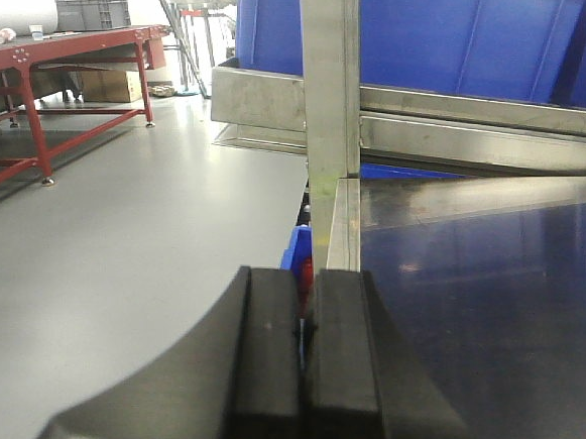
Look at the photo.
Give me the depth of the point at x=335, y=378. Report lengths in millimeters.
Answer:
~80 millimeters
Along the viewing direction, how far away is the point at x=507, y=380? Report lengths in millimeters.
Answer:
~303 millimeters
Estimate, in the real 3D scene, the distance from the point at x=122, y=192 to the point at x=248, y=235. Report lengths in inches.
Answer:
~30.2 inches
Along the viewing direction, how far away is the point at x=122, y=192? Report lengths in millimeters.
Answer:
~2336 millimeters
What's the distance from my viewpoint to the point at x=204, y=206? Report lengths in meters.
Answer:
~2.141 meters
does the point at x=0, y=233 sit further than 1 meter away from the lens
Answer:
Yes
